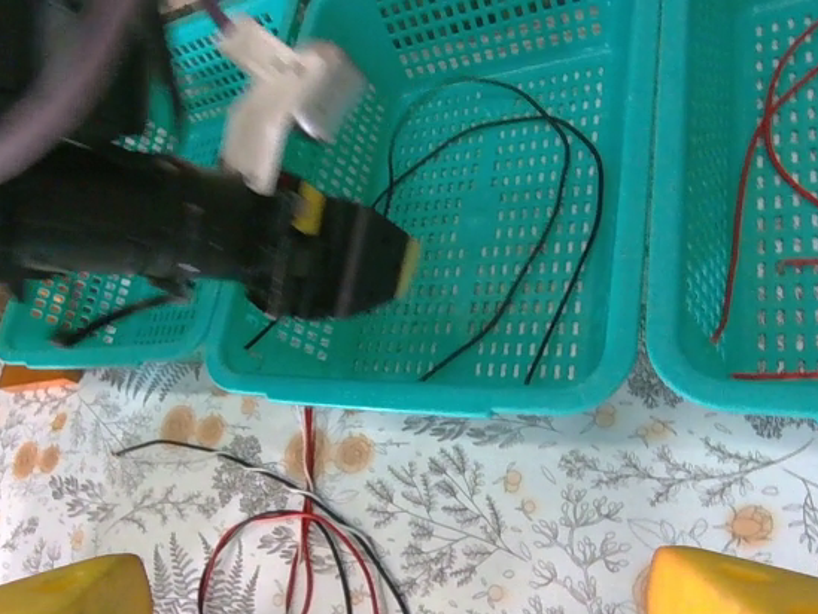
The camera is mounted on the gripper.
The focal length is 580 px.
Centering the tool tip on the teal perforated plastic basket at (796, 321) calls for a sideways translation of 22.7 centimetres right.
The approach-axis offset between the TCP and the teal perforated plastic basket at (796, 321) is 22.9 centimetres.
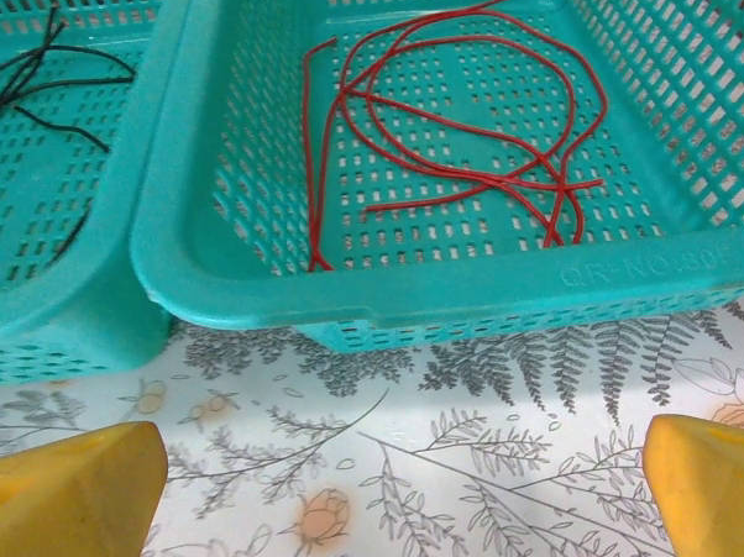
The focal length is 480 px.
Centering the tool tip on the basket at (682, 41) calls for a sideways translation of 15.0 centimetres right.
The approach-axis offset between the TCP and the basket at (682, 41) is 20.6 centimetres.
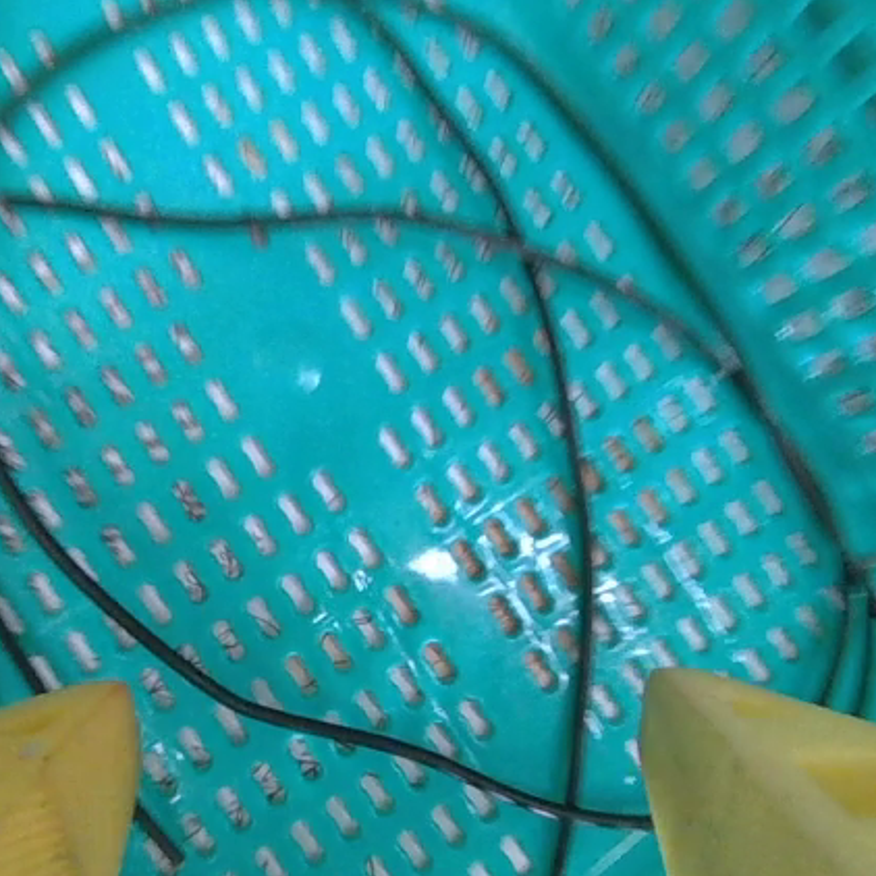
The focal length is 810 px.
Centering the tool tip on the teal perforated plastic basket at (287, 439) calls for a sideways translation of 2.2 centimetres left.
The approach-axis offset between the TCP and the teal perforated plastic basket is 9.4 centimetres.
